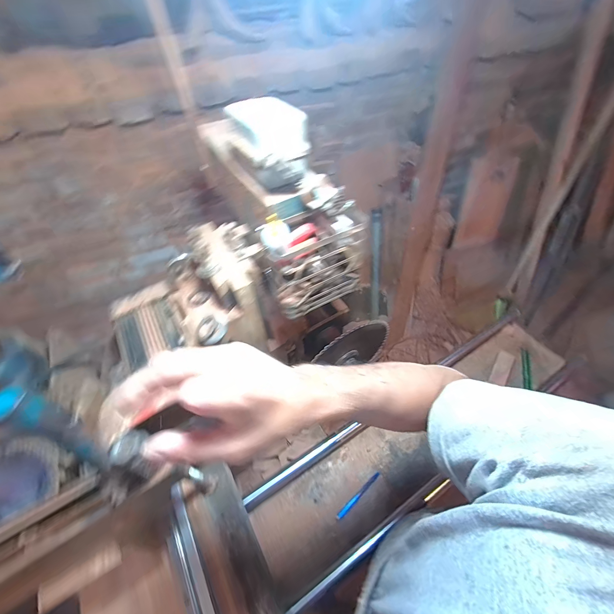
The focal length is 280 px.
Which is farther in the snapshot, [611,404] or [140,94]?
[611,404]

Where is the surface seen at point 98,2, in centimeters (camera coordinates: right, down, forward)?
(-58.2, -84.8, 79.1)

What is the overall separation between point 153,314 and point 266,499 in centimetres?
49.7

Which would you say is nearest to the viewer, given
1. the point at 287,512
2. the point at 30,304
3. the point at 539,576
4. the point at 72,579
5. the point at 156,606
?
the point at 539,576

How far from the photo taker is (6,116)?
770mm

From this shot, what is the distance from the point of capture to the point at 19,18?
756 millimetres

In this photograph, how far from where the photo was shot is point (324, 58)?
89.0 cm

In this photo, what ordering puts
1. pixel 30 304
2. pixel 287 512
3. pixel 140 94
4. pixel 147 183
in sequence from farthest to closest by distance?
pixel 30 304
pixel 147 183
pixel 140 94
pixel 287 512

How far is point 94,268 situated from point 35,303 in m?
0.267

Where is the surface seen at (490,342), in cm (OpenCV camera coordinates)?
(57.2, 11.1, 88.5)

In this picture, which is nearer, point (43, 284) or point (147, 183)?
point (147, 183)

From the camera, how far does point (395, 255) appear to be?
1.400 metres

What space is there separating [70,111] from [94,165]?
19.4 cm

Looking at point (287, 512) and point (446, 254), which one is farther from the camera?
point (446, 254)

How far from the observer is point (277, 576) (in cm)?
58.4

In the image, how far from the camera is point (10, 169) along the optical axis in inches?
33.16

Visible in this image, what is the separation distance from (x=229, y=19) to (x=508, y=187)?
53.71 inches

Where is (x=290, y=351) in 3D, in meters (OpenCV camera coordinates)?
(-0.045, 0.119, 0.759)

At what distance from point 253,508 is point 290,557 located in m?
0.122

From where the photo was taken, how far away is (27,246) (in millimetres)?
1019

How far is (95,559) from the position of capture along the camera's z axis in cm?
39.2

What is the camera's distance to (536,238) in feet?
5.250

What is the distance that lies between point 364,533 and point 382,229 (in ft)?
3.826
